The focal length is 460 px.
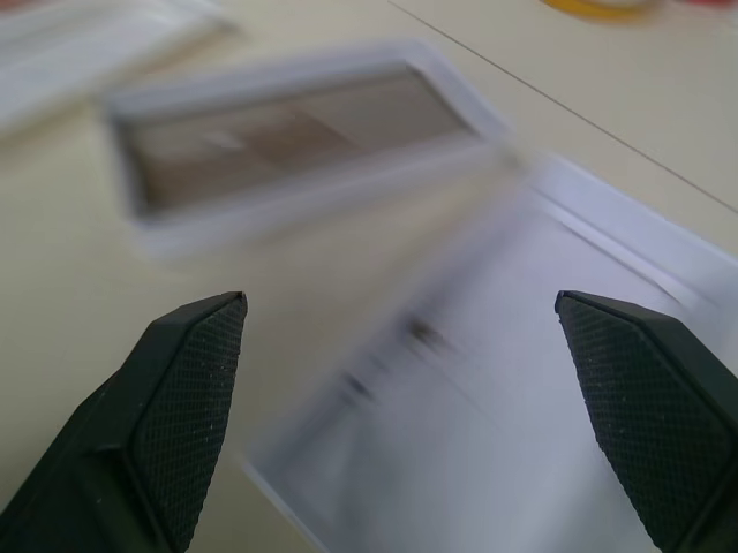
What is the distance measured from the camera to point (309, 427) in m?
0.152

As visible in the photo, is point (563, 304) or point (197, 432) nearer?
point (197, 432)

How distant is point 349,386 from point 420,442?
0.031 metres

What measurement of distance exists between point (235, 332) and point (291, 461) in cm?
6.8

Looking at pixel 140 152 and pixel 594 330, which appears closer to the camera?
pixel 594 330

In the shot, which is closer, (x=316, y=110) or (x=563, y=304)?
(x=563, y=304)

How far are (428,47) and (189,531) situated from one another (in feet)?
1.057

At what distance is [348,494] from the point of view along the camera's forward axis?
14.2 cm

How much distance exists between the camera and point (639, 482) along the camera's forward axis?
7.3 centimetres

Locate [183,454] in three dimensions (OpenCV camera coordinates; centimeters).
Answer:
(-2.7, 2.7, 6.7)

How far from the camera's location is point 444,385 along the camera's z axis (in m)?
0.169

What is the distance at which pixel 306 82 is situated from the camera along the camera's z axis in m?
0.269

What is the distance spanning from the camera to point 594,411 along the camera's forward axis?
8.8 cm

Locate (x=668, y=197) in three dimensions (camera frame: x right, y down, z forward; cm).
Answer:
(16.9, -4.4, 24.9)

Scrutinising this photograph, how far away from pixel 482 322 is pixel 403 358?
39 millimetres

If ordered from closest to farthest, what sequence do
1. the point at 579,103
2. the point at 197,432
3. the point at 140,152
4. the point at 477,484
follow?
the point at 197,432 < the point at 477,484 < the point at 140,152 < the point at 579,103

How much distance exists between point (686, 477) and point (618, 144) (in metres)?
0.258

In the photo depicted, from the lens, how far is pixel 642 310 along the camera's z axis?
0.082 m

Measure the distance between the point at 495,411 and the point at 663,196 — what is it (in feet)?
0.568

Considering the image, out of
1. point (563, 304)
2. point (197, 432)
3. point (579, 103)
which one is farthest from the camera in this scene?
point (579, 103)

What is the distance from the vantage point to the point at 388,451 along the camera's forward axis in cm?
15.3

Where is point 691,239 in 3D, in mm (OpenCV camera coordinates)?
(144, -16, 197)

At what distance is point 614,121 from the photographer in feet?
0.934
